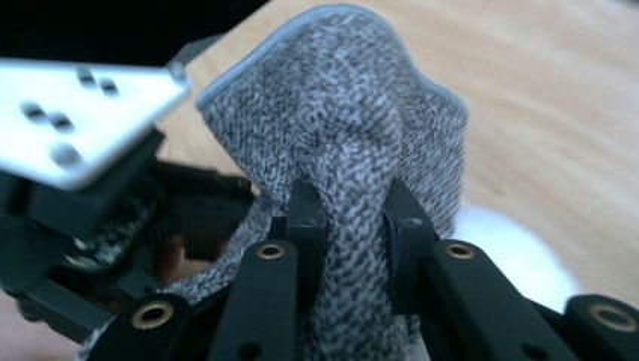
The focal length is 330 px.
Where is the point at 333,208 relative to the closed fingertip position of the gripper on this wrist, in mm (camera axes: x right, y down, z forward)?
(-5, -1, -30)

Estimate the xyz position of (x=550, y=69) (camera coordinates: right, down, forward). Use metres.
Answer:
(0.175, -0.084, 0.244)

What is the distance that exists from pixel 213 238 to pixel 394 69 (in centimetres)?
11.5

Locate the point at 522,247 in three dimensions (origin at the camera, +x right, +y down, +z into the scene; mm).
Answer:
(125, 40, 198)

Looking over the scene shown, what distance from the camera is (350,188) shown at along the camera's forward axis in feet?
0.27

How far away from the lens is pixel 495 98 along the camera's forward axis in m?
0.24

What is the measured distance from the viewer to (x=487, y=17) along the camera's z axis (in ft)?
0.91

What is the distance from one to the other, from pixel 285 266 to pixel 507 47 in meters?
0.28

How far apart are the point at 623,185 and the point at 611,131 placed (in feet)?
0.13

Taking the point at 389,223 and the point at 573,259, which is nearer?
the point at 389,223

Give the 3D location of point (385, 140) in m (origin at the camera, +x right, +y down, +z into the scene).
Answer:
(0.018, -0.011, 0.087)

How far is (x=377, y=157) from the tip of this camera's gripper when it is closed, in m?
0.03

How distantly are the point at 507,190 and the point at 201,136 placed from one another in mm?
248

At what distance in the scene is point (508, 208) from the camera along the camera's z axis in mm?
210

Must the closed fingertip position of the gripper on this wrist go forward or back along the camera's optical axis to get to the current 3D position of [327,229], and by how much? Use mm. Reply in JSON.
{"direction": "back", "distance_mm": 31}

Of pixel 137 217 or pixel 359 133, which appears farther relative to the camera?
pixel 137 217

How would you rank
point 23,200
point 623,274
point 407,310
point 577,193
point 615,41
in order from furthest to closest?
point 615,41
point 577,193
point 623,274
point 23,200
point 407,310

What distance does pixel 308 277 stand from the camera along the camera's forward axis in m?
0.08

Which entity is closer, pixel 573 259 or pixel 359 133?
pixel 359 133

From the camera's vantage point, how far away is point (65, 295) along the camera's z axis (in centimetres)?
11.9

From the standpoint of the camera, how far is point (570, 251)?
19.1cm

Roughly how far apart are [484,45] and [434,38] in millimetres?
41

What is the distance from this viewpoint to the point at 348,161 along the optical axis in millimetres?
85

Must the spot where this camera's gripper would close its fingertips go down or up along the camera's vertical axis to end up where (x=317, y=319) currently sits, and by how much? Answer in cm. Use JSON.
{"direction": "down", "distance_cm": 2.5}

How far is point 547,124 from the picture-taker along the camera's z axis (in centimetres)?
22.7

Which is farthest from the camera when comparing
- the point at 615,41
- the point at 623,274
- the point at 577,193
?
the point at 615,41

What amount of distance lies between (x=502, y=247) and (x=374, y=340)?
0.528 ft
